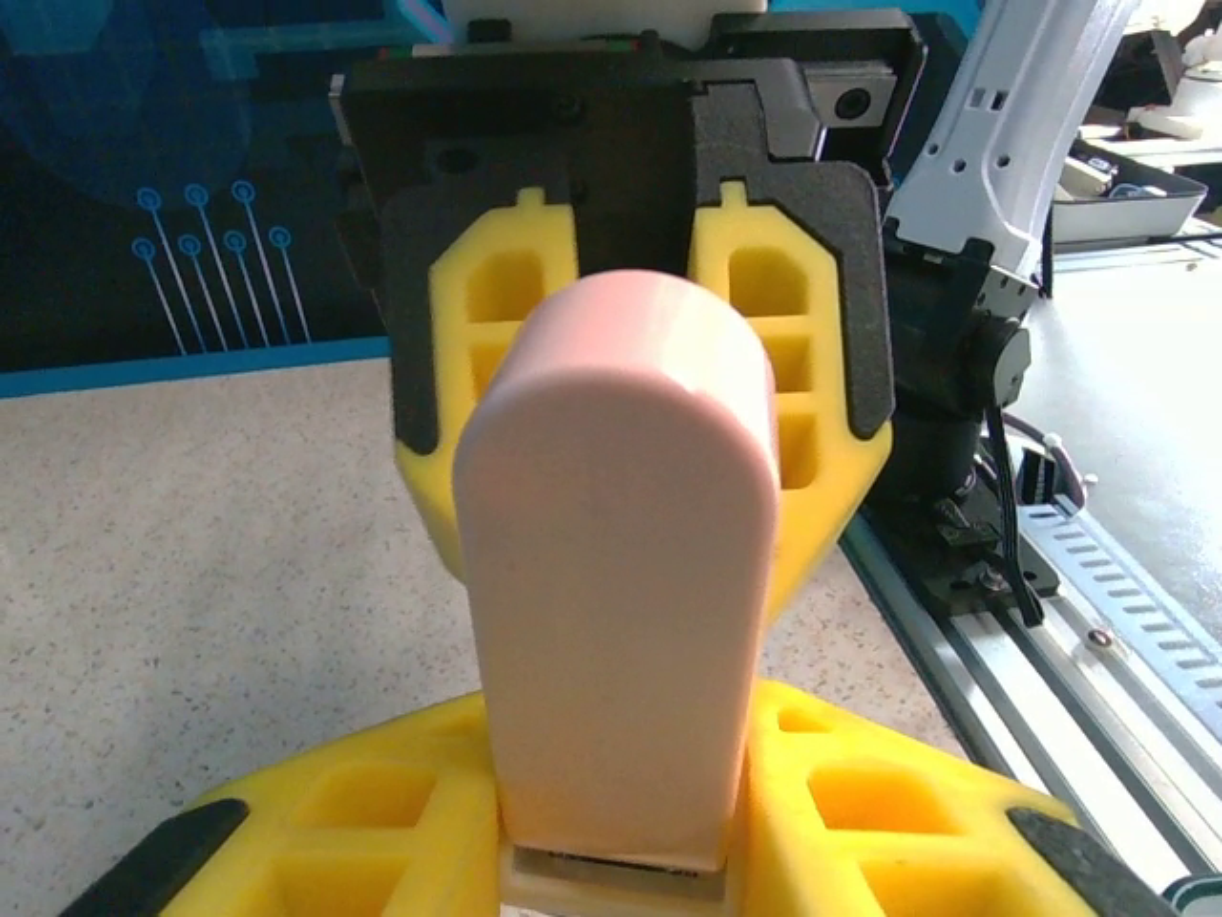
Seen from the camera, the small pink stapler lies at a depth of 48 mm.
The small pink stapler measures 20 mm across.
